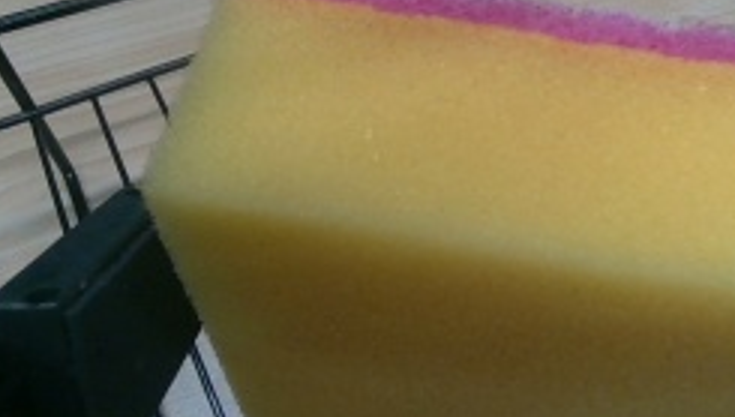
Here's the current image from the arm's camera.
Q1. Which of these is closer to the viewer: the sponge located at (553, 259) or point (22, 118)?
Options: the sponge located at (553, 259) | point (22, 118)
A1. the sponge located at (553, 259)

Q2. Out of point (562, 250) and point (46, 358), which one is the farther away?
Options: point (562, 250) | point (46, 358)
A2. point (46, 358)

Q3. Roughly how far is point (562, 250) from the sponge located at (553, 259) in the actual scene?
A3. 1 mm

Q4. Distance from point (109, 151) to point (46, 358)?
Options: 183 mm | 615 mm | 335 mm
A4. 183 mm

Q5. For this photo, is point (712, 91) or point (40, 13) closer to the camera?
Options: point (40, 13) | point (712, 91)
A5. point (712, 91)

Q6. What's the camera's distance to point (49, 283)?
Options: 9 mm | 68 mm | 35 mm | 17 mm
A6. 68 mm

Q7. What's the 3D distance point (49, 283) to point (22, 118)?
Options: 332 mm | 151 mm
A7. 151 mm

